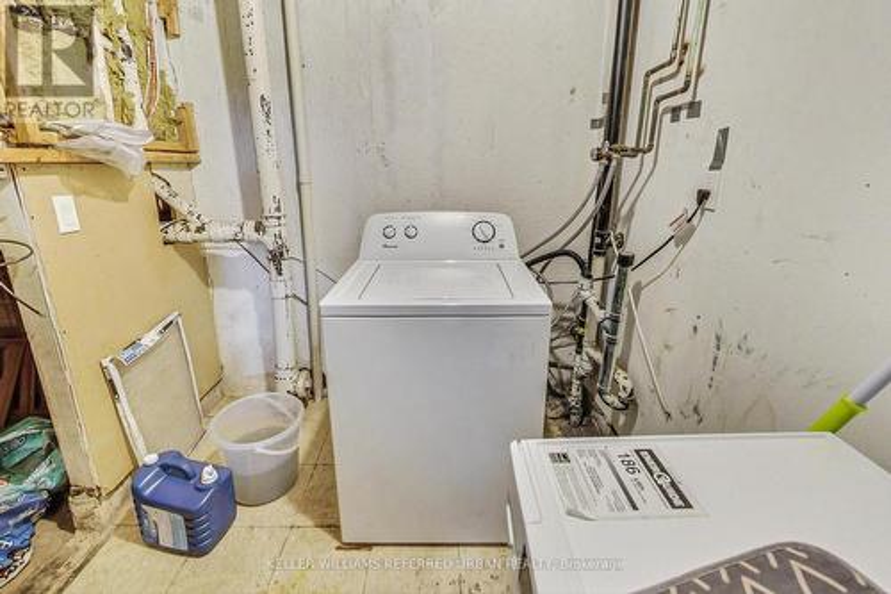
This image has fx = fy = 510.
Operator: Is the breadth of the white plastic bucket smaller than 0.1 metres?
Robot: no
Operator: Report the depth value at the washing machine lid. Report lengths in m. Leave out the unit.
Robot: 1.43
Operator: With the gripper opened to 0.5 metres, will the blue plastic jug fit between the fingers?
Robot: yes
